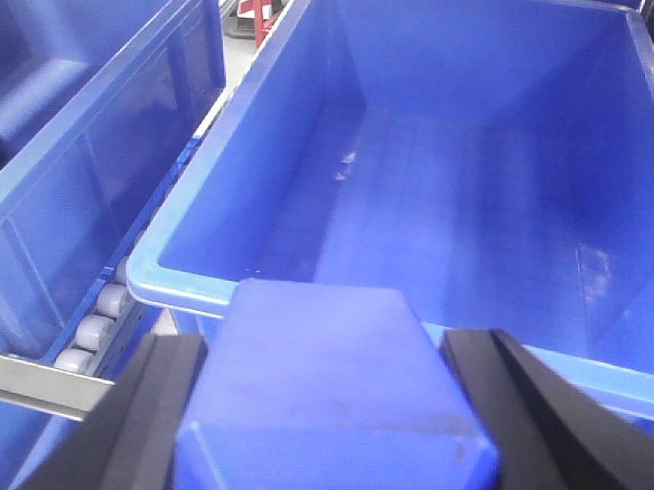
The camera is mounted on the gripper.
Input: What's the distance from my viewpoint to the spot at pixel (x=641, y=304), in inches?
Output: About 16.3 inches.
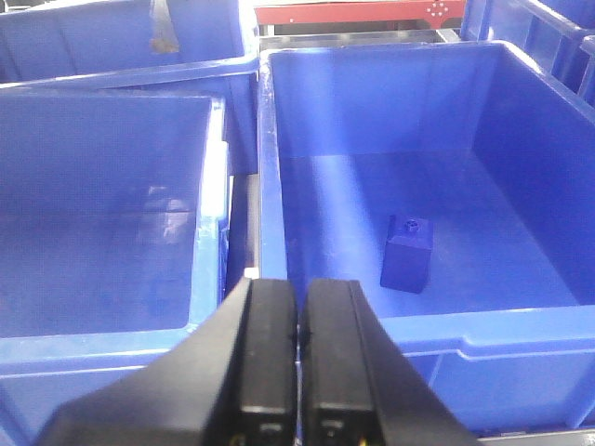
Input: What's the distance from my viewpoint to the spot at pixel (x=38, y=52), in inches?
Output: About 31.8 inches.
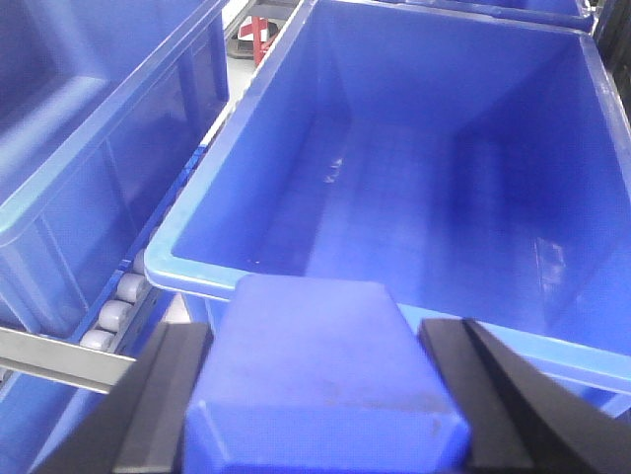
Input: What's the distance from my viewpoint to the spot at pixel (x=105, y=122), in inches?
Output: About 17.0 inches.
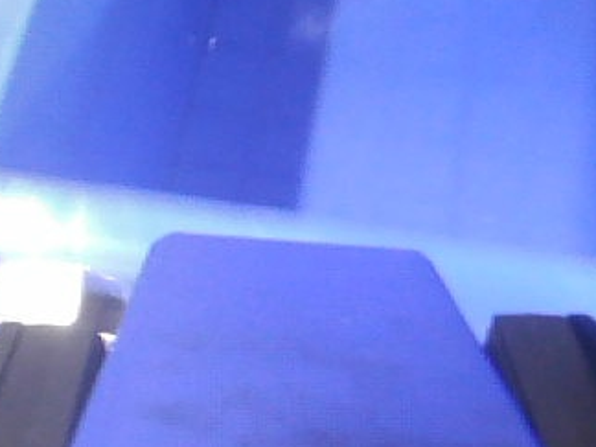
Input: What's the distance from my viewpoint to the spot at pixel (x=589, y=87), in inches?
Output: About 15.5 inches.
